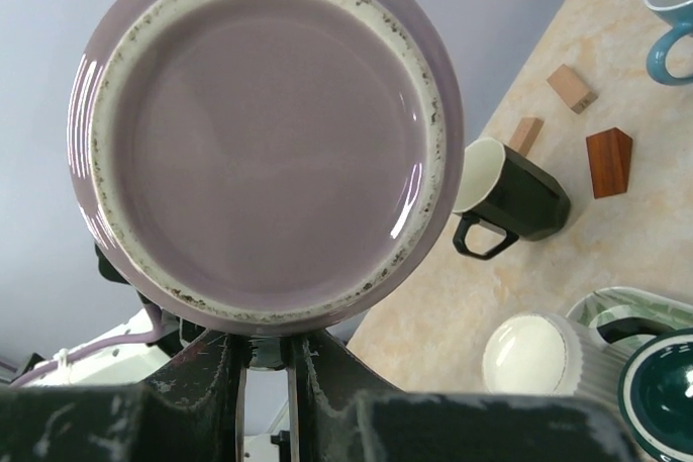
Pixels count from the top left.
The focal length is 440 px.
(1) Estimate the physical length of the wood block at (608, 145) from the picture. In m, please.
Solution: 0.063 meters
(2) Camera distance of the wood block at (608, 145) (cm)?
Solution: 42.1 centimeters
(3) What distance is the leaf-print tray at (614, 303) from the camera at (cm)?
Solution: 37.0 centimeters
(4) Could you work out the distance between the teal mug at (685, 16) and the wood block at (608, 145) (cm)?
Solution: 12.4 centimeters
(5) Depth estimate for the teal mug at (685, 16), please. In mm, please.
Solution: 323 millimeters
